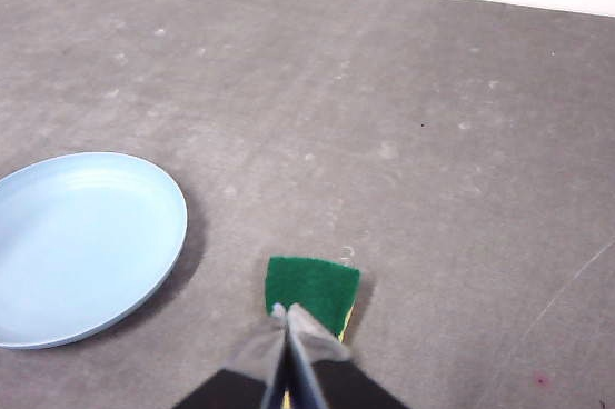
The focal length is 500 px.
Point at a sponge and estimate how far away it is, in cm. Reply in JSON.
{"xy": [311, 287], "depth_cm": 34.3}
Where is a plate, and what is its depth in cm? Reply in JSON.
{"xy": [58, 247], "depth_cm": 41.8}
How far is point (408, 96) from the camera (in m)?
0.54
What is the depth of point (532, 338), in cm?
34.8
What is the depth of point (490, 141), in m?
0.48
